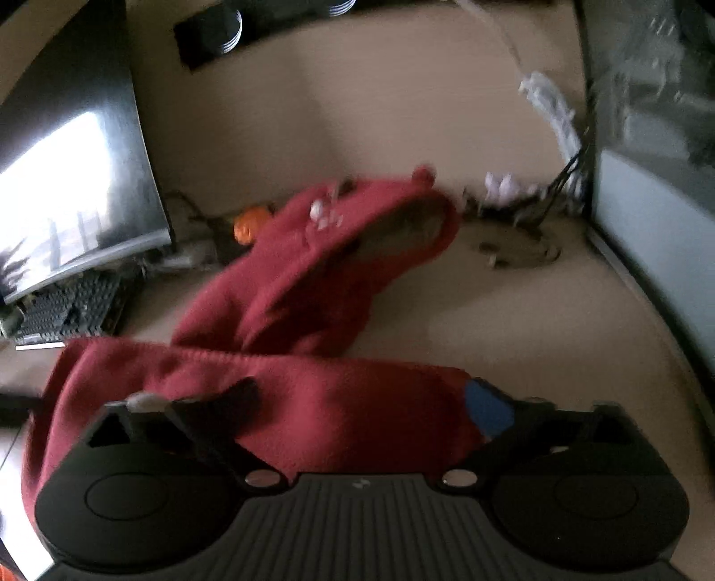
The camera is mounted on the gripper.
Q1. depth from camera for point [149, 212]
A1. Close to 33.5 cm.

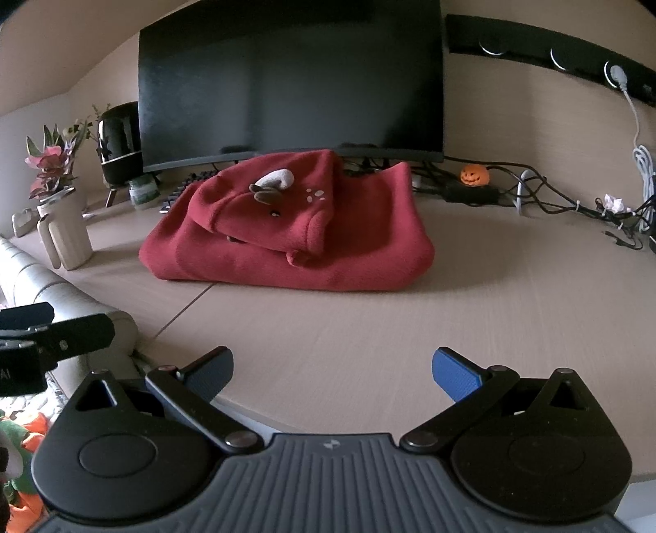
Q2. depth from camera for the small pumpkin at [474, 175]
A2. Close to 49.3 cm.

